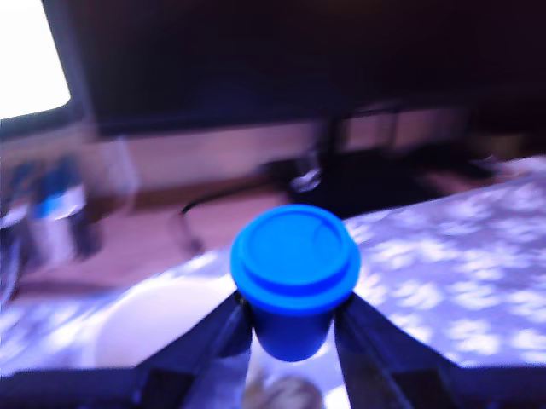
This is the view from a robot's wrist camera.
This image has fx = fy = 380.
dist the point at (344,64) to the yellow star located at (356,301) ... Yellow star not found.
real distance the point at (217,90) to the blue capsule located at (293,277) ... 277 mm.
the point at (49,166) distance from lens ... 417 mm.
